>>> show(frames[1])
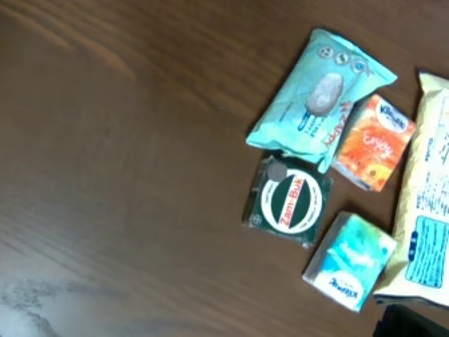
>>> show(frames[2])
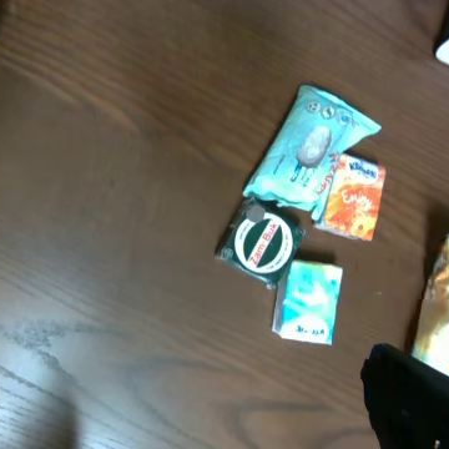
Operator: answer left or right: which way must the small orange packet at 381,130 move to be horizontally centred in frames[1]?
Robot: left
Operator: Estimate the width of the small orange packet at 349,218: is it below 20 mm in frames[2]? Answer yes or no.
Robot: no
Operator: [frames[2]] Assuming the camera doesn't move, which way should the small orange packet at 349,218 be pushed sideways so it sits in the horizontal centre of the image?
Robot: left
